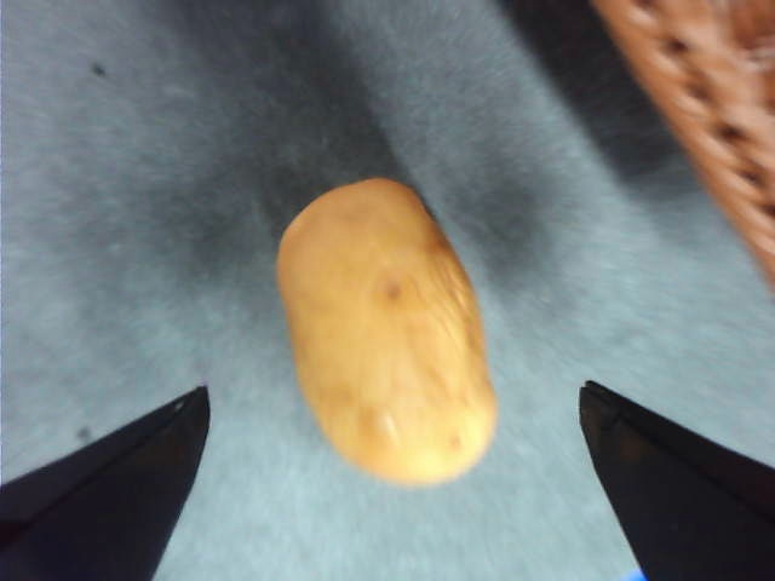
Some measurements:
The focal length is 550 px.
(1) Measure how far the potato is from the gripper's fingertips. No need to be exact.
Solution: 0.02 metres.
